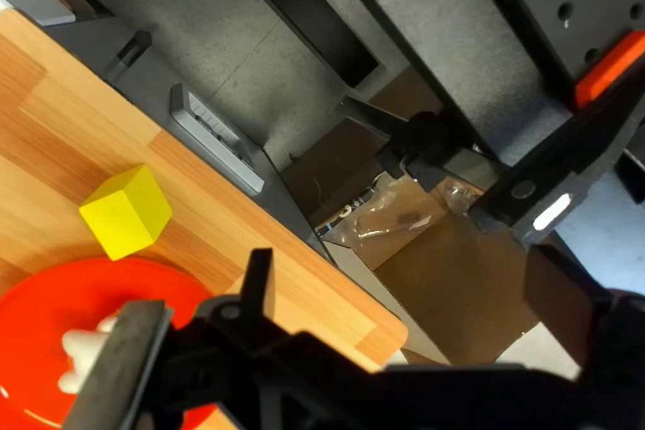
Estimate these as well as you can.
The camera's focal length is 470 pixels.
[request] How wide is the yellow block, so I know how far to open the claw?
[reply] 2.0 in
